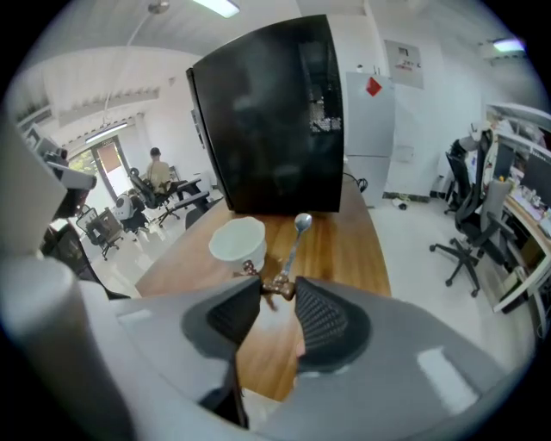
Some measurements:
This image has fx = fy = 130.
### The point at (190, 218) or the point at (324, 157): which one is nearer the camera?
The point at (324, 157).

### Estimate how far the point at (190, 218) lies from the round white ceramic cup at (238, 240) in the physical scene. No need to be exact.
Roughly 111 centimeters.

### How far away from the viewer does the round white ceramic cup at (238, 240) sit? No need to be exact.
Roughly 27 centimeters.

